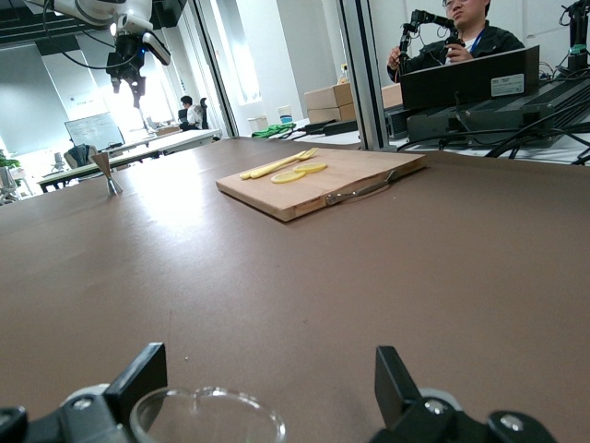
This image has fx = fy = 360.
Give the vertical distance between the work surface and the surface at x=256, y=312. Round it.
Around 0 cm

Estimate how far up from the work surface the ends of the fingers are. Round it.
Around 4 cm

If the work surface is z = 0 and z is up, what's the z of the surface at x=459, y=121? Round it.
Around 4 cm

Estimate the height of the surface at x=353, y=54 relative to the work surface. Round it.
Around 18 cm

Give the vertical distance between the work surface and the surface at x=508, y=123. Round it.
Around 3 cm

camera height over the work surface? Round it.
Around 15 cm

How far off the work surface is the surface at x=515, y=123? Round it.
Around 3 cm

